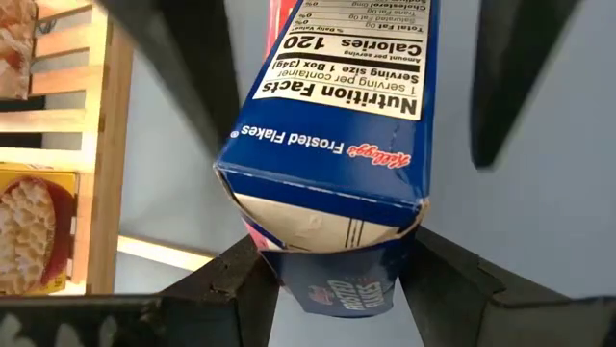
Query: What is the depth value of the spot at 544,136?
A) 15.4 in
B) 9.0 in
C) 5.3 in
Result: B
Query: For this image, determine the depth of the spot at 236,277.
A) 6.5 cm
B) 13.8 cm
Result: A
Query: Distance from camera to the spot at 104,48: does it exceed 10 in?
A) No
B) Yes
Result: A
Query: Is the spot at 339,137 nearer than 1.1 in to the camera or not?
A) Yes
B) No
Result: B
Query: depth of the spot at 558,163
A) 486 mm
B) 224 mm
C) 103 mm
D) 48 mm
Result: B
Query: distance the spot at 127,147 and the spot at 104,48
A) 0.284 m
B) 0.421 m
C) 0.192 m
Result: A
